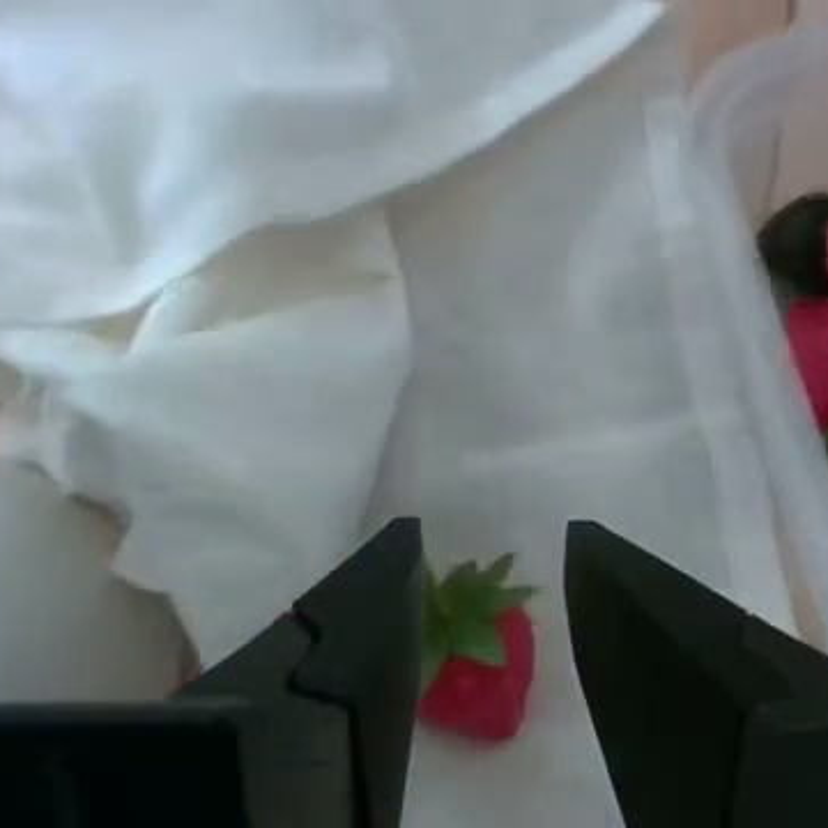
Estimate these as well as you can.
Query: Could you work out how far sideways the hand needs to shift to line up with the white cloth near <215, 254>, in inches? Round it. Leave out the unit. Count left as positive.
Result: +2
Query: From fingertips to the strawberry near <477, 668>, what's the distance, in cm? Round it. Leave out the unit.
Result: 6
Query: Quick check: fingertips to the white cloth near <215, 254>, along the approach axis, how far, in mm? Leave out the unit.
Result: 60
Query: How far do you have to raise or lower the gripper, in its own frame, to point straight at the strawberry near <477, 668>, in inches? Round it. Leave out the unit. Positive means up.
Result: -2
